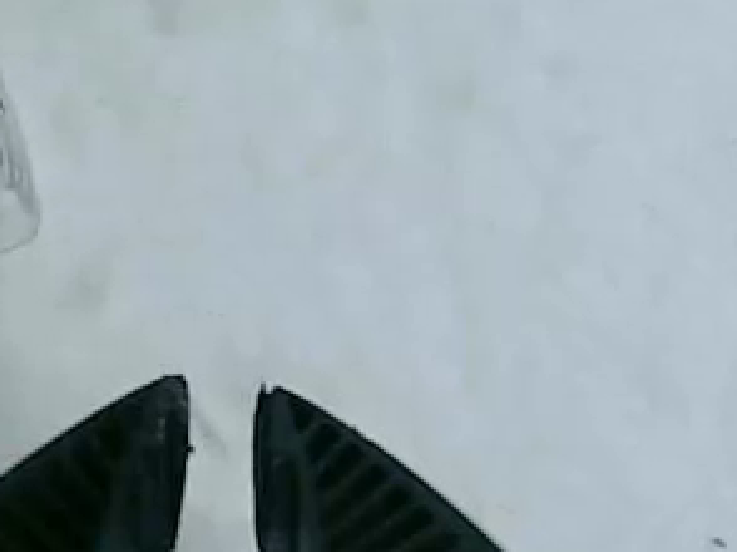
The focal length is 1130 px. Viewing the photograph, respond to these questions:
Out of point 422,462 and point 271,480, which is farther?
point 422,462

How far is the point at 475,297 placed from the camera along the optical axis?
0.20 meters

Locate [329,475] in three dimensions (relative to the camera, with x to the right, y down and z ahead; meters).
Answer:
(-0.004, 0.022, 0.123)

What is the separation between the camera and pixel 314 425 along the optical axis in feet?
0.43

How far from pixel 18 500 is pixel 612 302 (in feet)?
0.43

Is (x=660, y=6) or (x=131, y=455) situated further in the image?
(x=660, y=6)

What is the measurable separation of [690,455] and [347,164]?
80mm

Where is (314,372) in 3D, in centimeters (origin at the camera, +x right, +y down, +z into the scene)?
(-0.9, 1.6, 19.0)

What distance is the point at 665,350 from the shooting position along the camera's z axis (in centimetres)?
21.0

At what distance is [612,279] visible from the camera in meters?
0.21

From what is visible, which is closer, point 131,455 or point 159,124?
point 131,455

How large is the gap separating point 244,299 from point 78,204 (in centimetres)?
3.3

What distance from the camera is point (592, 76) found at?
0.23 m

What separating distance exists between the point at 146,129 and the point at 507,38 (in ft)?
0.25

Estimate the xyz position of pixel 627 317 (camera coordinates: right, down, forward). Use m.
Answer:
(0.047, 0.008, 0.211)

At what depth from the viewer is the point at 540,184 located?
0.22 metres

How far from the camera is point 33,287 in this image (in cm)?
18.3

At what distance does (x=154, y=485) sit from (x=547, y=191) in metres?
0.12

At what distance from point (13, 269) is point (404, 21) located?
9.2 centimetres

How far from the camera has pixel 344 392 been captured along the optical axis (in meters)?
0.19

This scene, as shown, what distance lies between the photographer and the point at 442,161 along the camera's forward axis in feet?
0.70
